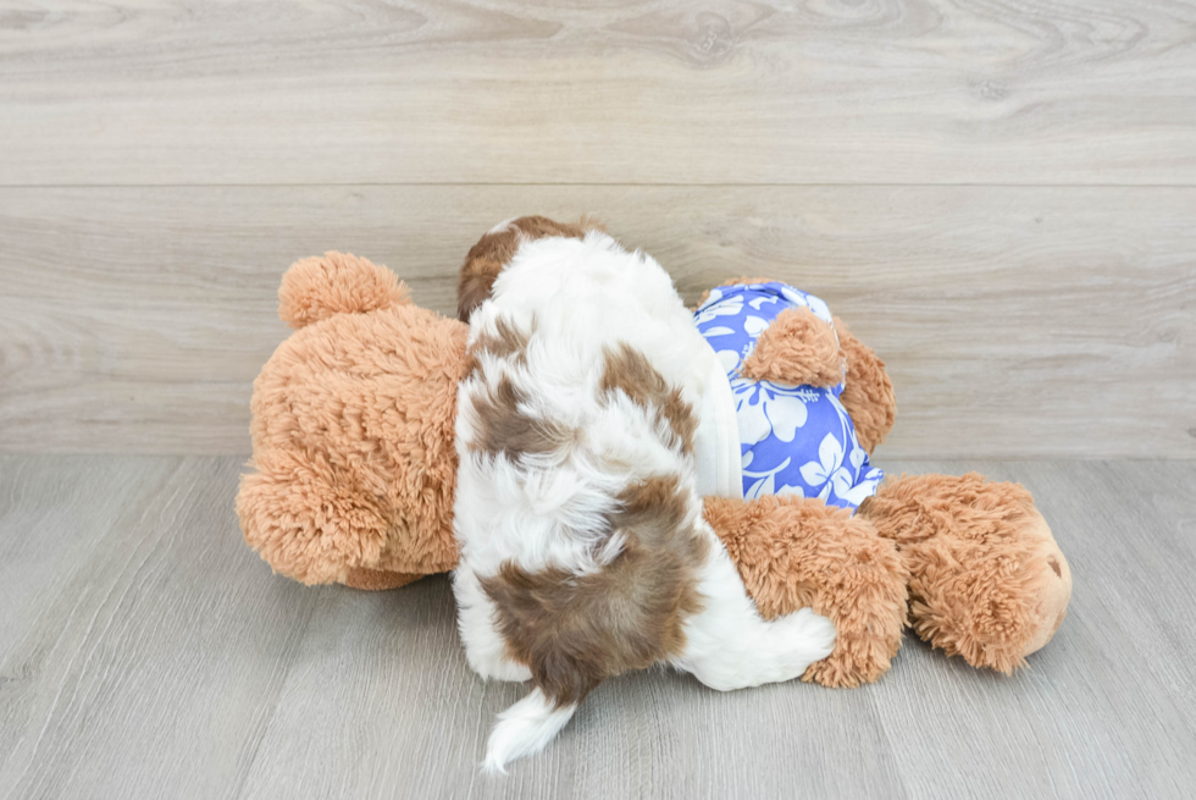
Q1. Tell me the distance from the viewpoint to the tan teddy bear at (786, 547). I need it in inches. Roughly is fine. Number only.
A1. 26

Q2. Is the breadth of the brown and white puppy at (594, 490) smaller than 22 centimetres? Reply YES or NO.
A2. YES

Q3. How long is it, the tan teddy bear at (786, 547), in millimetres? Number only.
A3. 516

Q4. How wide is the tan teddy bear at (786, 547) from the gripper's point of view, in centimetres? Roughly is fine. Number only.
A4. 25

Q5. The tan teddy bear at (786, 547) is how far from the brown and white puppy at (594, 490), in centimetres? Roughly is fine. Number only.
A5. 14

